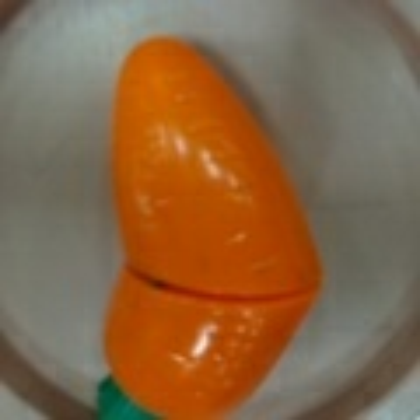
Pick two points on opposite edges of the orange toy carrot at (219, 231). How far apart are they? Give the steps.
True span ≈ 3.1 cm
Edges: (125, 227), (310, 235)
Span in the image = √((310 - 125)² + (235 - 227)²) = 185 px
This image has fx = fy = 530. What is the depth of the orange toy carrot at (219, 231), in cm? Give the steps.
Depth = focal length · true span / span in the image = 530 · 3.1 / 185 = 8.9 cm
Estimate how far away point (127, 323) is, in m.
0.092
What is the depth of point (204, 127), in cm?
8.4
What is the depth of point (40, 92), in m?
0.107
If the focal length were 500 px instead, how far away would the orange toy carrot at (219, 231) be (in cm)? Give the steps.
Depth = focal length · true span / span in the image = 500 · 3.1 / 185 = 8.4 cm
